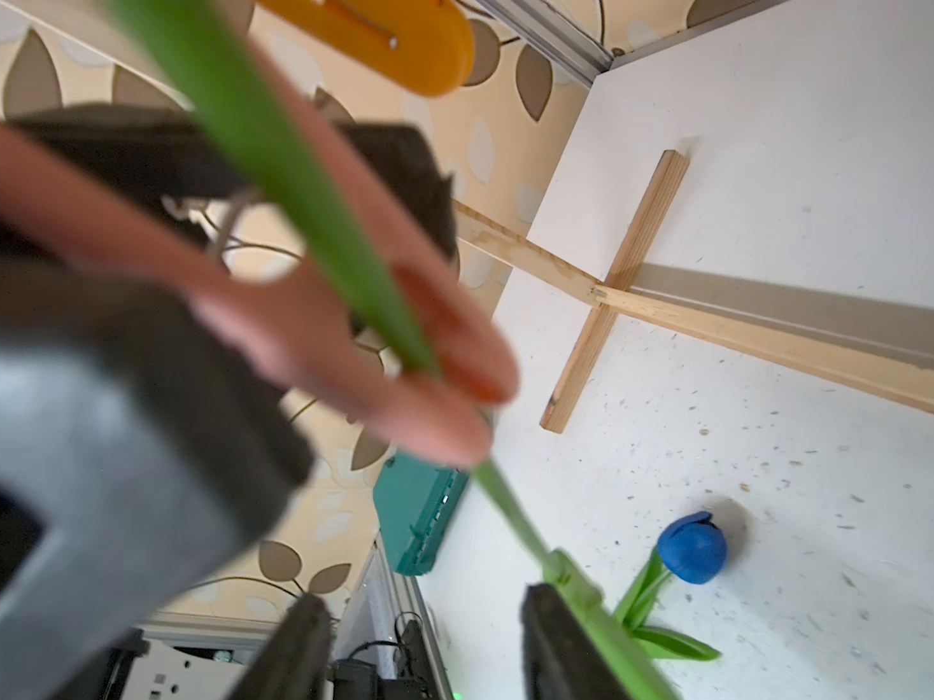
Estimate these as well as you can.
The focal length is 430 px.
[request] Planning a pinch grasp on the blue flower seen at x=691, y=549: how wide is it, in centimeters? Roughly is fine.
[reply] 4 centimeters
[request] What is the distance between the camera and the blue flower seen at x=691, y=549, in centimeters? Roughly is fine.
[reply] 27 centimeters
